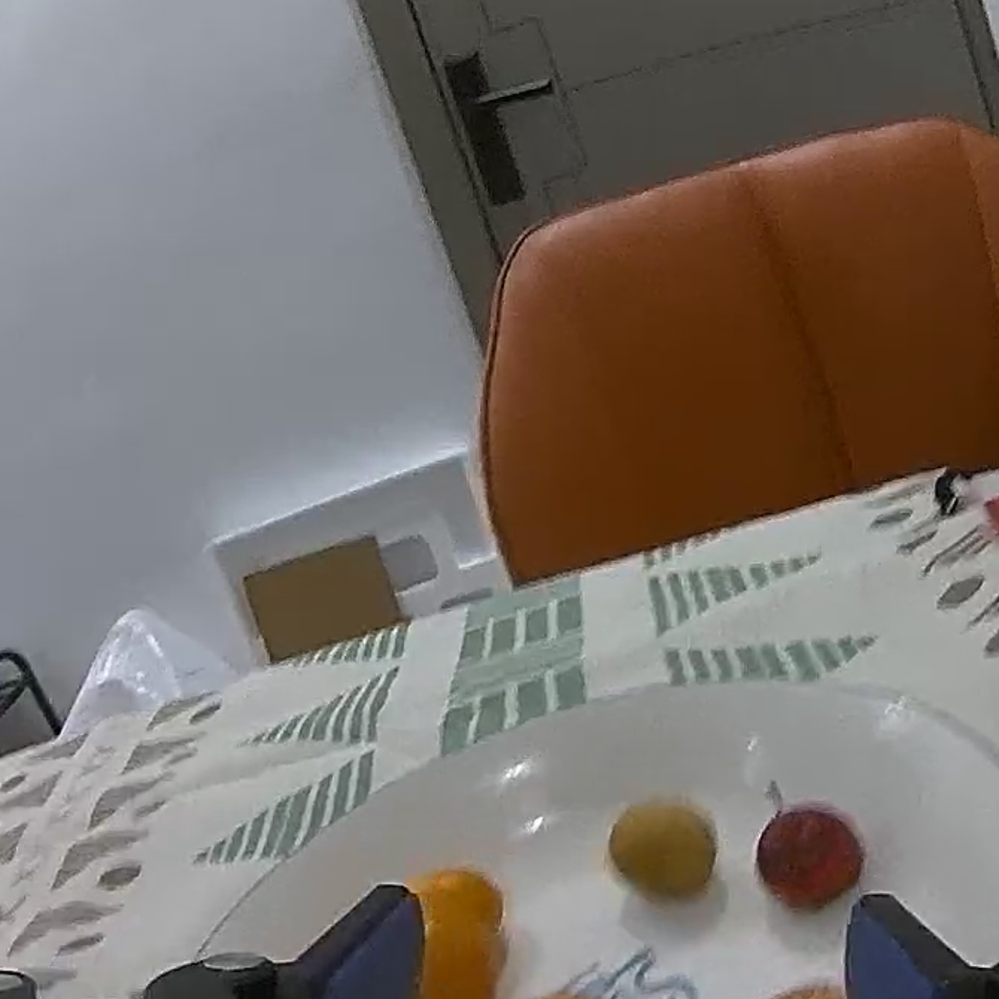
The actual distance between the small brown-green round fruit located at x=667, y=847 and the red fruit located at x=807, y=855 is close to 3.9 cm.
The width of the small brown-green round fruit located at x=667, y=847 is 2.7 cm.
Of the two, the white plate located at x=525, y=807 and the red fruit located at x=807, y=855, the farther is the white plate.
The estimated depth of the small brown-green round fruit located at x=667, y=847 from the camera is 27.6 cm.
